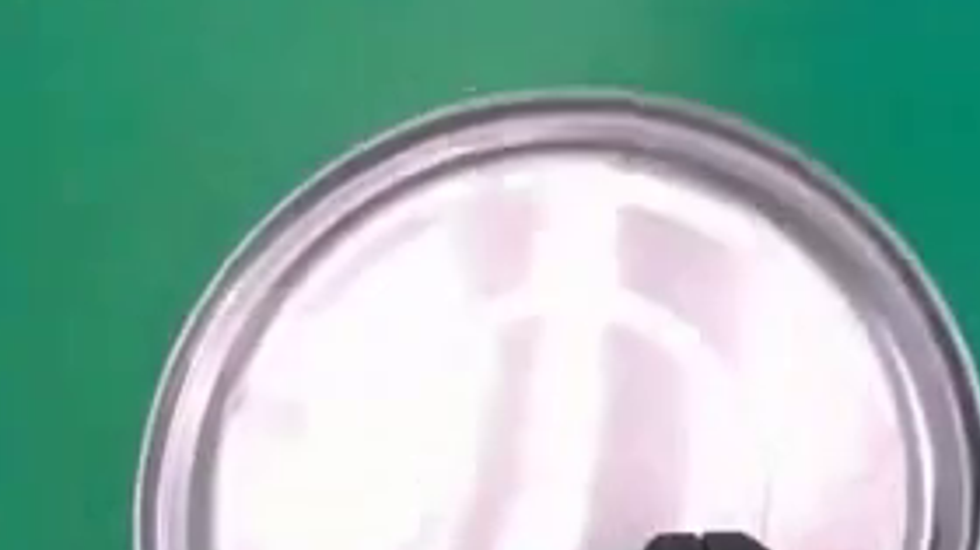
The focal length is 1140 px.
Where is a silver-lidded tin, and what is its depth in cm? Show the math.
Position in the image: (575, 334)
Edges: (137, 529), (954, 332)
Apparent span = √((954 - 137)² + (529 - 332)²) = 840 px
Real span ≈ 9.8 cm
Depth = focal length · real span / apparent span = 1140 · 9.8 / 840 = 13.3 cm
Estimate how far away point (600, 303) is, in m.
0.135
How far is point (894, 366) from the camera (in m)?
0.131
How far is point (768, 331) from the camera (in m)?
0.133
